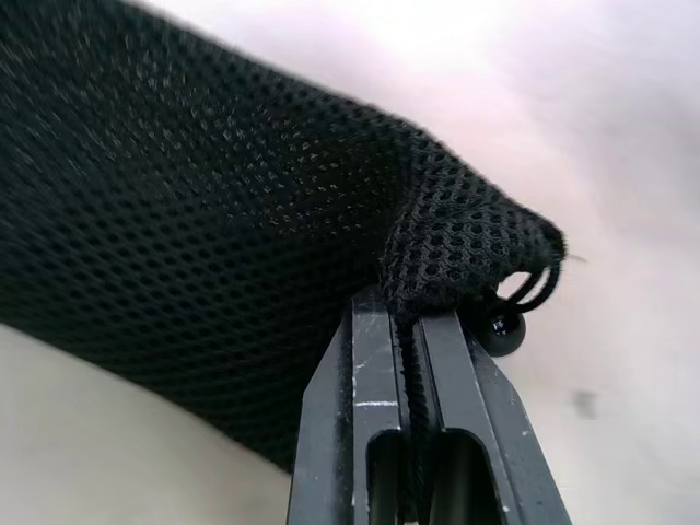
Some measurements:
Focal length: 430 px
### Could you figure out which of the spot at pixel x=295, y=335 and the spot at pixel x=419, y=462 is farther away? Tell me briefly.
The farther one is the spot at pixel x=295, y=335.

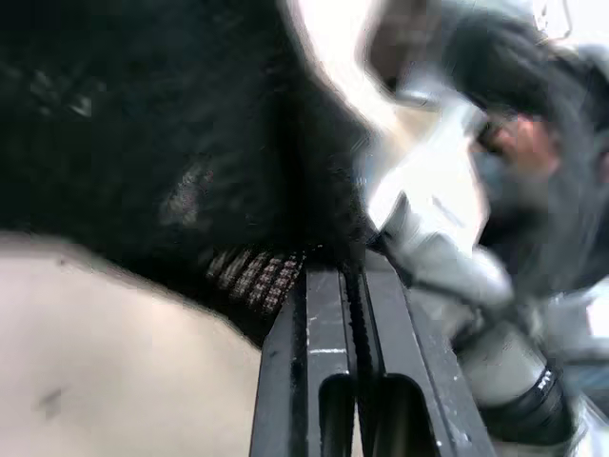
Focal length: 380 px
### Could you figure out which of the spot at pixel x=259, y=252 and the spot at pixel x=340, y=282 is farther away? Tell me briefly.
The farther one is the spot at pixel x=259, y=252.

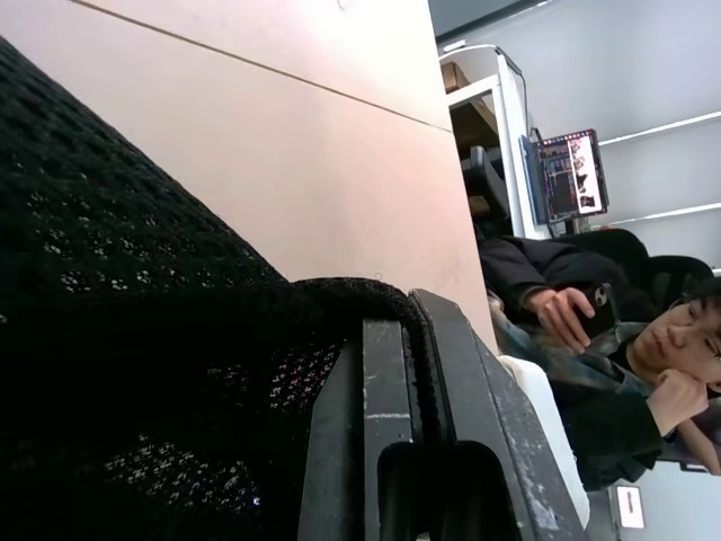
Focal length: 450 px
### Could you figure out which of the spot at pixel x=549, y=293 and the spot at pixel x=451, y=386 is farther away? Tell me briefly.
The farther one is the spot at pixel x=549, y=293.

